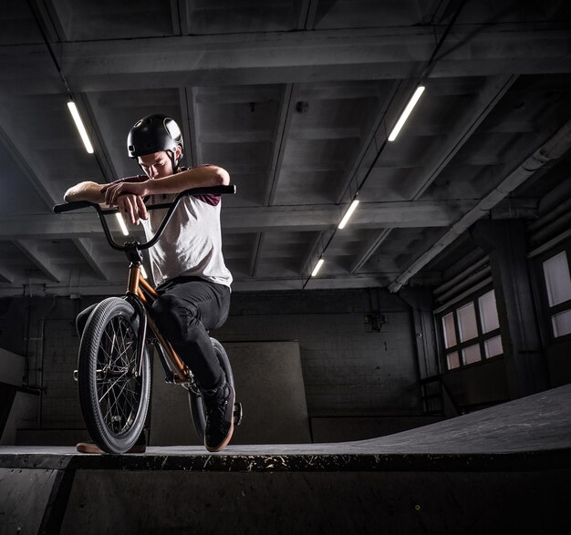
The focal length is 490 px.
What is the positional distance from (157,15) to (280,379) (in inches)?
301

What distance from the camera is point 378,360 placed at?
472 inches

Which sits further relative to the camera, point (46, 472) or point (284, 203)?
point (284, 203)

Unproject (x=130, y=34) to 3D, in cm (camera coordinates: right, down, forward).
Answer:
(-142, -214, 446)

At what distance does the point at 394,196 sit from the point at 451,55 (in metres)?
3.41

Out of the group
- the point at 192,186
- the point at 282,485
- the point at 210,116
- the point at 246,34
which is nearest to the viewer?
the point at 282,485

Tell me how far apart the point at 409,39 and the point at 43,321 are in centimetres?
1047

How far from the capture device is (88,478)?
1.13 m

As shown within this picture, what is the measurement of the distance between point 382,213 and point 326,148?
1.92m

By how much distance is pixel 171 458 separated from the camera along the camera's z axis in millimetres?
1093

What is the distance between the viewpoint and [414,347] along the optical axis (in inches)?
477

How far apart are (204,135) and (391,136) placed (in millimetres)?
2265

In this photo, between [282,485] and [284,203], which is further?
[284,203]

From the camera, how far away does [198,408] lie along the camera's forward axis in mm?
2371

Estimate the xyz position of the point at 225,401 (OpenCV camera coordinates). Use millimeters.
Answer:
(-231, 518, 1879)

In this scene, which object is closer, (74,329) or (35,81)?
(35,81)

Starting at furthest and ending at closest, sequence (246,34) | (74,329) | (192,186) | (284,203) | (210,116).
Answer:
(74,329), (284,203), (210,116), (246,34), (192,186)

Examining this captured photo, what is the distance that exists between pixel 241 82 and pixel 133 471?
13.7ft

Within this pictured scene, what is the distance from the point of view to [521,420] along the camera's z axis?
1.69 metres

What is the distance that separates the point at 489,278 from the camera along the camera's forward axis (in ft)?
30.6

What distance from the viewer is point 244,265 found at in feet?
35.8

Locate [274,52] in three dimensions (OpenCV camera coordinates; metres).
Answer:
(-0.10, -1.96, 4.44)

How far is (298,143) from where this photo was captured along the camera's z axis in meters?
6.30
